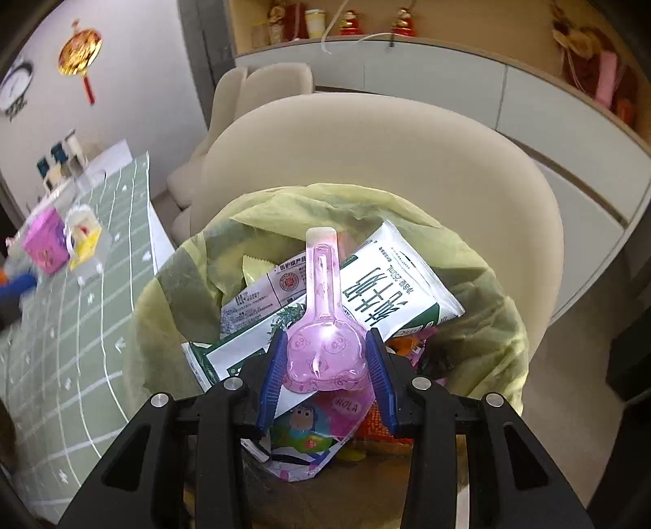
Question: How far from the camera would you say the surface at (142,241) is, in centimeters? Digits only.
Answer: 25.0

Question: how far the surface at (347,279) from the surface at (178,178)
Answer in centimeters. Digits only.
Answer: 133.7

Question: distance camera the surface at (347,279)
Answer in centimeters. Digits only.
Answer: 13.5

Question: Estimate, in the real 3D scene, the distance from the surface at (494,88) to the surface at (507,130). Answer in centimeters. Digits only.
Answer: 10.4

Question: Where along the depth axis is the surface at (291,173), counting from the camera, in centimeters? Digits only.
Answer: 19.6

